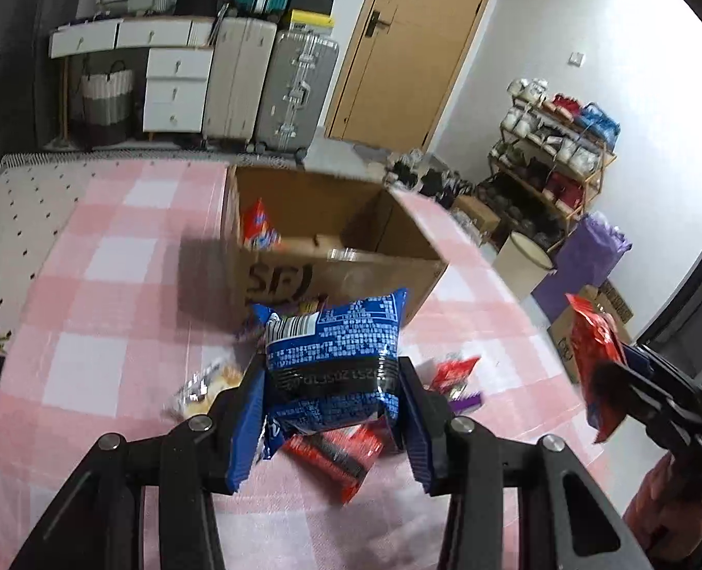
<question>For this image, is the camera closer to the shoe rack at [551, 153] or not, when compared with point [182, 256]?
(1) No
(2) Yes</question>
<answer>1</answer>
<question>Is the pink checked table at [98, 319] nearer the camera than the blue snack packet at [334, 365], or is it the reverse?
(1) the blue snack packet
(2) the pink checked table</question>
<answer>1</answer>
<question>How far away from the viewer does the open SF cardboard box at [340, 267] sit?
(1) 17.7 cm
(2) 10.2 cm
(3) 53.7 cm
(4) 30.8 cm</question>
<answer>4</answer>
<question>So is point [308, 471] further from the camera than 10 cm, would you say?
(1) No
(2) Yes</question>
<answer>2</answer>
